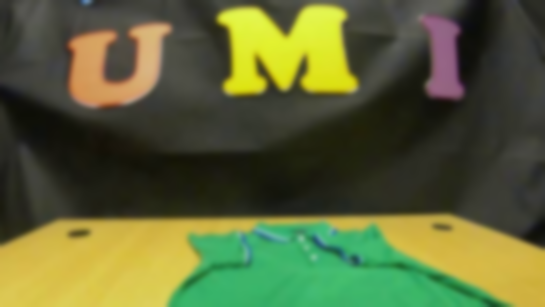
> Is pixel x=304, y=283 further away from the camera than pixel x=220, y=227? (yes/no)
no
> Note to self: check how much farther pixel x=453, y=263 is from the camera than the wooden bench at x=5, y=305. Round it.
22cm
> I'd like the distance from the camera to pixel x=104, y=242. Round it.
45cm
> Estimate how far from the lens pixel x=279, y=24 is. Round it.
74cm
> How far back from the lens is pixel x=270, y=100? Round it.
74cm
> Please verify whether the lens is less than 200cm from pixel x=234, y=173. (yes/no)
yes
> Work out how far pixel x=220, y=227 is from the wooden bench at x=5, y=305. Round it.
45cm
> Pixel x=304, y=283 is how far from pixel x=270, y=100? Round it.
52cm
